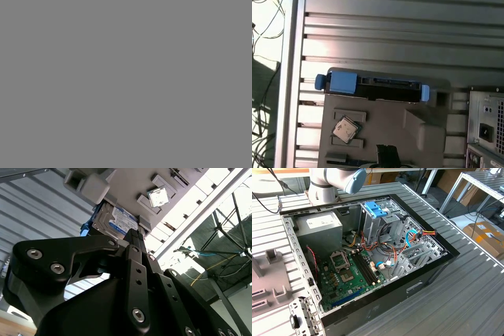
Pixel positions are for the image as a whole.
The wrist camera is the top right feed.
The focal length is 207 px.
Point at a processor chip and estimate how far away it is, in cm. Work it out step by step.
Position in the image: (346, 129)
Edge pixels: (339, 139), (352, 120)
Size in the image = sqrt((352 - 339)^2 + (139 - 120)^2) = 23 px
Physical size ≈ 3.8 cm
Depth = focal length * physical size / size in the image = 207 * 3.8 / 23 = 34.2 cm
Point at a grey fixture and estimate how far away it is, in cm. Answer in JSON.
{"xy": [381, 120], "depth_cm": 36.2}
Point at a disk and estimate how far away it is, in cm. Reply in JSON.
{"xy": [381, 90], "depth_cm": 21.6}
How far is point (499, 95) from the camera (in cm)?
30.3
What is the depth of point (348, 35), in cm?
37.4
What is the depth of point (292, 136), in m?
0.368
